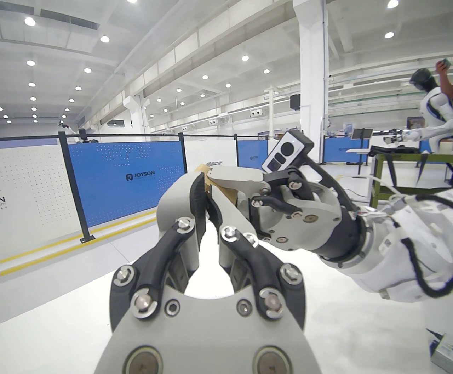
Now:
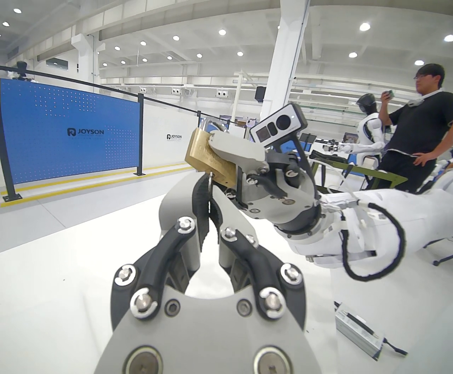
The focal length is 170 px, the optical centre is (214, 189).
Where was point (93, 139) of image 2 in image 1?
[147, 179]
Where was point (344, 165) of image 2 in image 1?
[417, 156]
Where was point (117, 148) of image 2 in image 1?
[167, 184]
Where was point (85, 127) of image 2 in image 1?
[139, 171]
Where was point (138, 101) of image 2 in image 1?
[179, 139]
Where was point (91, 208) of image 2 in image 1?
[149, 241]
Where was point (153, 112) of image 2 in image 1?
[194, 146]
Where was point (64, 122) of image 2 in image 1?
[123, 169]
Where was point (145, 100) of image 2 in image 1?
[185, 137]
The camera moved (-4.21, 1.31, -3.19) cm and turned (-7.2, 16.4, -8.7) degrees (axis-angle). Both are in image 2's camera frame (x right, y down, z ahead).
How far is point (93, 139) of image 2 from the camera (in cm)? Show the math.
Same point in image 1: (147, 179)
Lens distortion: small
Without the rotation = (147, 179) rotated by (7.2, -16.4, 8.7) degrees = (84, 137)
Parallax in x = 84 − 93 = -9 px, too small to triangulate
Depth by eye ≈ 194.3 cm
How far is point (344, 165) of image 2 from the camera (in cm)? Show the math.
Same point in image 1: (417, 156)
Lens distortion: too large to triangulate
Depth by eye ≈ 145.2 cm
